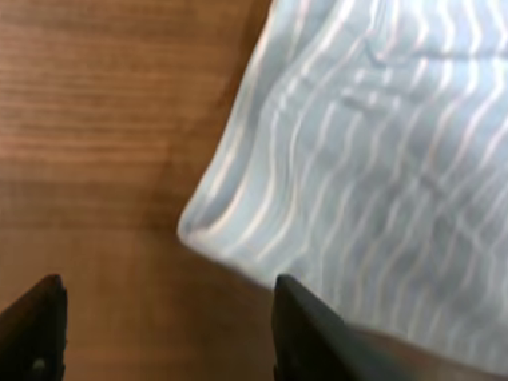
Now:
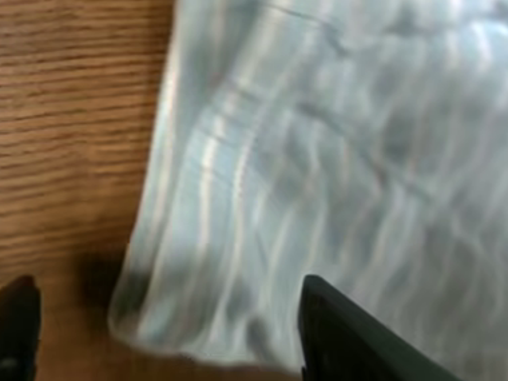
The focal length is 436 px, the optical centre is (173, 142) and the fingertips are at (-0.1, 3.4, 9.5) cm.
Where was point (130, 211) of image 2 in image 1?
[210, 152]
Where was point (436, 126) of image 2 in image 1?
[453, 134]
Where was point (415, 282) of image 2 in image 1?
[422, 263]
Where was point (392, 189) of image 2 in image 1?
[408, 177]
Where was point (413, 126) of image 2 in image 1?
[434, 131]
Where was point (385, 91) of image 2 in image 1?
[415, 100]
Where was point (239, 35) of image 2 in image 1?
[310, 35]
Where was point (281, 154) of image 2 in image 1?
[325, 132]
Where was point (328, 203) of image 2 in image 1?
[355, 178]
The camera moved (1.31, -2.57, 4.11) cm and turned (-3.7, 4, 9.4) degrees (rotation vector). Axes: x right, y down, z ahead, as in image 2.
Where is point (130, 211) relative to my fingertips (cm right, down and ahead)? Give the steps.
Match in image 1: (210, 152)
Lens distortion: small
With the camera's turn undone = (210, 152) rotated by (3.7, -4, -9.4) degrees = (178, 120)
Shift in y = 120 - 211 = -91 px
Pixels from centre = 120 - 142 = -22 px
Depth = (focal length × move down - pixels from centre × move ahead) / shift = (436 × (-2.57) - (-22) × 4.11) / (-91) = (-1120.52 - (-90.42)) / (-91) = -1030.1 / (-91) = 11.3 cm
Right of the camera = (x - centre x) × depth / focal length = (130 - 173) × 11.3 / 436 = -1.1 cm
Down from the camera = (y - centre y) × depth / focal length = (211 - 142) × 11.3 / 436 = 1.8 cm
From the fingertips = (right, down, depth) - fingertips = (-1.1, 1.8, 11.3) - (-0.1, 3.4, 9.5) = (-1.0, -1.6, 1.8) cm
Between the fingers? no
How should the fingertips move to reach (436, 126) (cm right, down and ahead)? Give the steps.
Match in image 1: (453, 134)
Lens distortion: small
With the camera's turn undone = (453, 134) rotated by (3.7, -4, -9.4) degrees = (406, 65)
Shift in y = 65 - 126 = -61 px
Pixels from centre = 65 - 142 = -77 px
Depth = (focal length × move down - pixels from centre × move ahead) / shift = (436 × (-2.57) - (-77) × 4.11) / (-61) = (-1120.52 - (-316.47)) / (-61) = -804.05 / (-61) = 13.2 cm
Right of the camera = (x - centre x) × depth / focal length = (436 - 173) × 13.2 / 436 = 8.0 cm
Down from the camera = (y - centre y) × depth / focal length = (126 - 142) × 13.2 / 436 = -0.5 cm
From the fingertips = (right, down, depth) - fingertips = (8.0, -0.5, 13.2) - (-0.1, 3.4, 9.5) = (8.1, -3.9, 3.7) cm
Between the fingers? no
